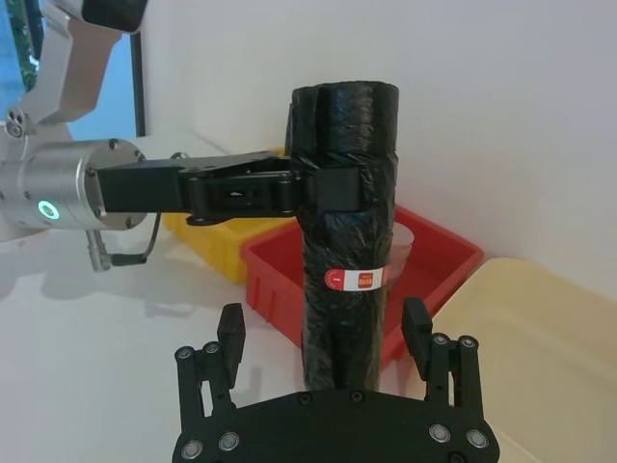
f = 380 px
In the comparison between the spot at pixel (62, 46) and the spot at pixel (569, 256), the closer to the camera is the spot at pixel (62, 46).
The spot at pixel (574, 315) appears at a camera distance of 40.3 cm.
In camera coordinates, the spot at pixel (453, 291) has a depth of 38.7 cm.
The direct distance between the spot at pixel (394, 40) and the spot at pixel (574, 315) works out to 37.4 cm.
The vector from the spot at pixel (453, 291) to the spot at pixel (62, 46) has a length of 37.3 cm.
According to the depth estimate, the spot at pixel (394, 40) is 45.8 cm from the camera.
